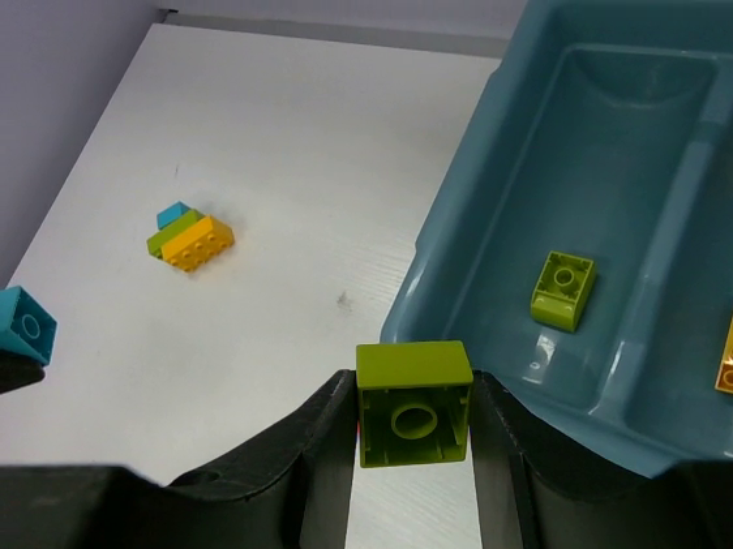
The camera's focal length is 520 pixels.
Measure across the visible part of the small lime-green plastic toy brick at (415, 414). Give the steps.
Actual size: about 3.6 cm
Edges: (413, 344), (418, 463)
Apparent size = sqrt((418 - 413)^2 + (463 - 344)^2) = 119 px
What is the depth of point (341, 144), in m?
0.50
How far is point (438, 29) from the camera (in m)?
0.50
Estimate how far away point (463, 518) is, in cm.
35.6
